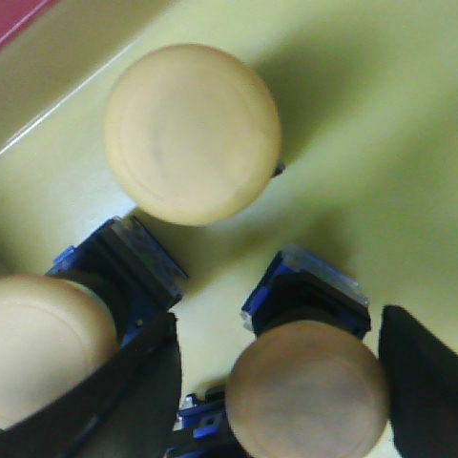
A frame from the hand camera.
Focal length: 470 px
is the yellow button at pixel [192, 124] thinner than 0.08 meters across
yep

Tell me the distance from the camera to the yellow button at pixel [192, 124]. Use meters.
0.099 meters

